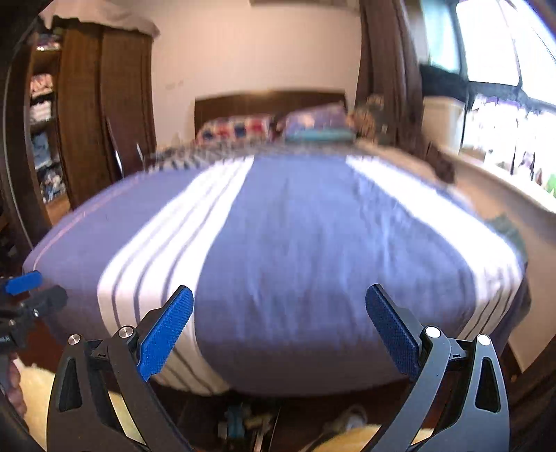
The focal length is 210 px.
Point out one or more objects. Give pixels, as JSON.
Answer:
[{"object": "open wardrobe", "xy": [104, 104]}]

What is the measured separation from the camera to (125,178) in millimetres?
1429

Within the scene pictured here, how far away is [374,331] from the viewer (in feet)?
0.753

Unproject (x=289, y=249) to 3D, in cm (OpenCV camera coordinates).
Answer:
(1.8, 3.0, 32.7)

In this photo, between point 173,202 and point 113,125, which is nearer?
point 173,202

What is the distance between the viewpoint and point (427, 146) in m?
0.953

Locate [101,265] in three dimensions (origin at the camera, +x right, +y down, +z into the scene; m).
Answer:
(-0.336, 0.069, 0.304)

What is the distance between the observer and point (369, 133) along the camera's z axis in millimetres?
1478

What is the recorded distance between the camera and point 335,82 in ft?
5.439

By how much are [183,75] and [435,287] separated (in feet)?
8.094

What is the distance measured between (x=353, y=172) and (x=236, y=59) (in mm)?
1782

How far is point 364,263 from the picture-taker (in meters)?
0.291

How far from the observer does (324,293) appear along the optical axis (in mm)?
256

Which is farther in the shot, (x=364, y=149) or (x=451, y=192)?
(x=364, y=149)

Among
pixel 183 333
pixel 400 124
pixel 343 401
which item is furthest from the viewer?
pixel 400 124

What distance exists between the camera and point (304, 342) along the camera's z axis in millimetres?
233

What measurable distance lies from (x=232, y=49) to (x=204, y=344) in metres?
2.313

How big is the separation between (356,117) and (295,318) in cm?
181.6
